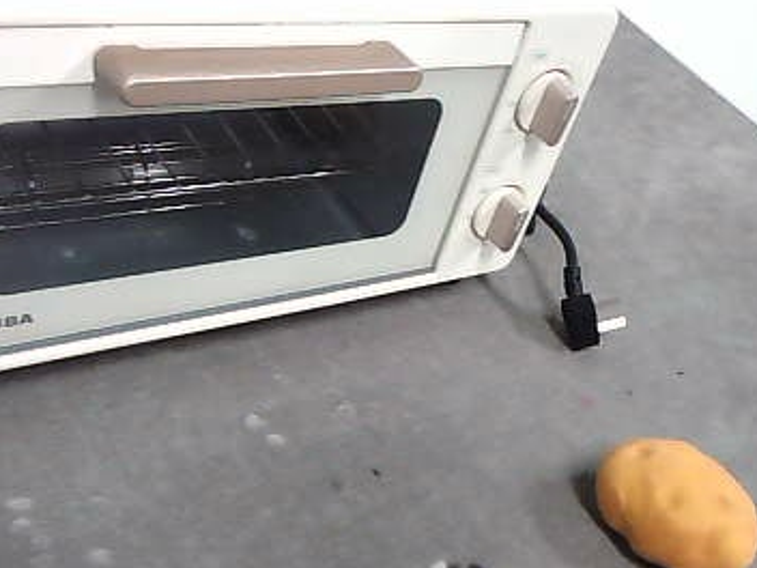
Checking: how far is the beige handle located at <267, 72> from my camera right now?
~38.4 cm
